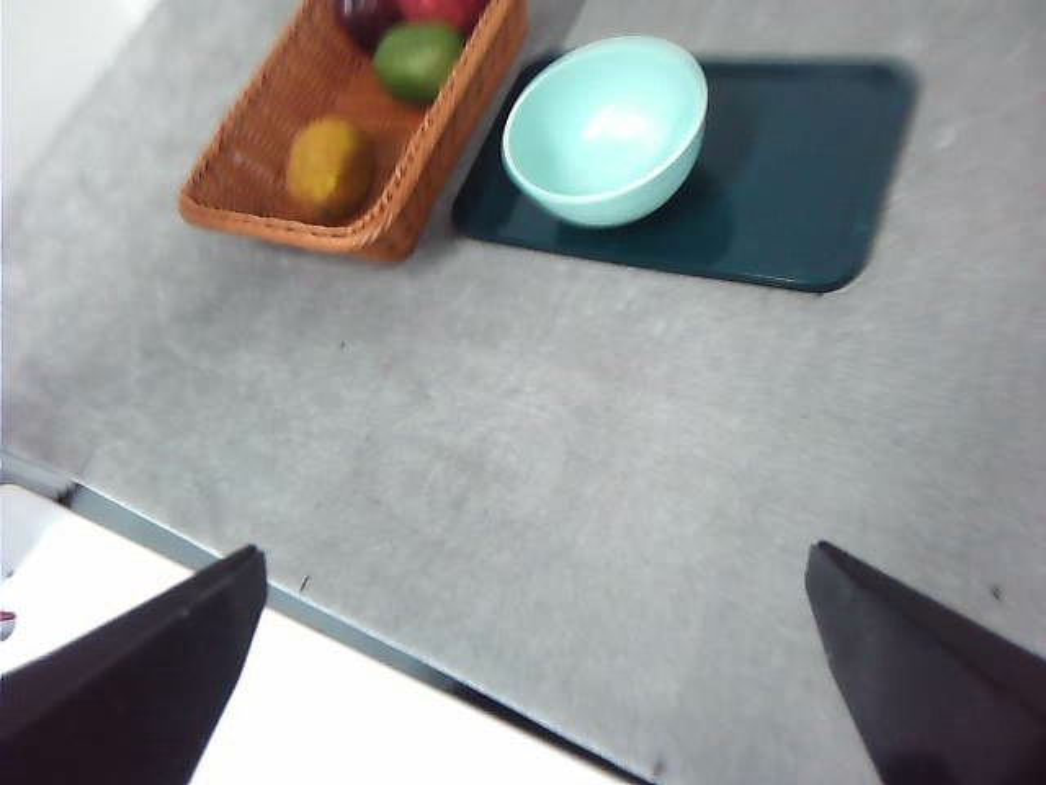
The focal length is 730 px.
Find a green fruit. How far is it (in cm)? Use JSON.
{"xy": [419, 59], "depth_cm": 51.2}
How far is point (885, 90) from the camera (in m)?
0.43
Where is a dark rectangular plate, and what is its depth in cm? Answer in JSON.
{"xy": [801, 180], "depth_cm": 42.5}
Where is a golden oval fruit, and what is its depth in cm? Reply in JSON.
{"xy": [327, 164], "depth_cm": 50.1}
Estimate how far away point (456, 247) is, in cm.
50.0
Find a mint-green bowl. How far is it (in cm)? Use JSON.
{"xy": [605, 128], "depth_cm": 47.9}
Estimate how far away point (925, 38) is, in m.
0.44
